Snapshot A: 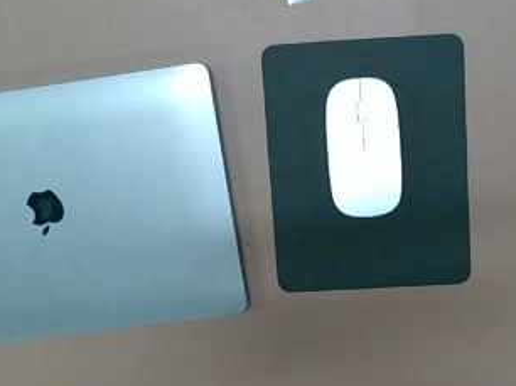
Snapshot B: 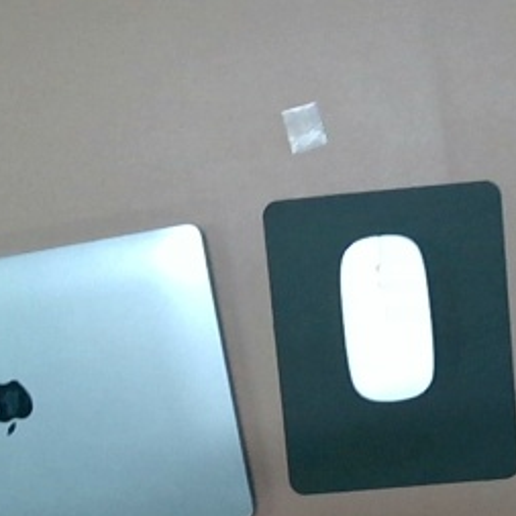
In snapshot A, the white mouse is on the right.
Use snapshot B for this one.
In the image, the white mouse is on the right.
